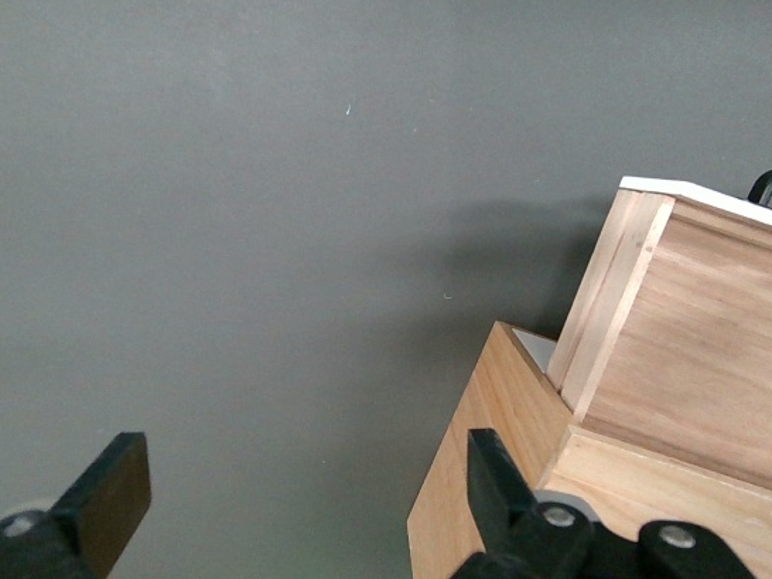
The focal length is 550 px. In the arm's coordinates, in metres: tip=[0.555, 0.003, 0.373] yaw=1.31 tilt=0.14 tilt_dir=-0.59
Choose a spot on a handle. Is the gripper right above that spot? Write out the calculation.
Handle: at (767, 190)
Spot straight below the gripper: (351, 238)
Offset right in the picture ~ 0.289 m
Offset up in the picture ~ 0.058 m
Picture right, in the arm's axes = (cos(yaw), sin(yaw)) = (cos(1.31), sin(1.31)) = (0.258, 0.966)
Picture up, in the arm's axes = (-sin(yaw), cos(yaw)) = (-0.966, 0.258)
Move = offset right * picture right + offset up * picture up = 0.289 * (0.258, 0.966) + 0.058 * (-0.966, 0.258) = (0.019, 0.294) m
Goal = tip + move = (0.555, 0.003) + (0.019, 0.294) = (0.574, 0.297) m
Length of the move = sqrt(0.019**2 + 0.294**2) = 0.295 m
Lined up (within 0.02 m)? 0.295 >= 0.02, so no
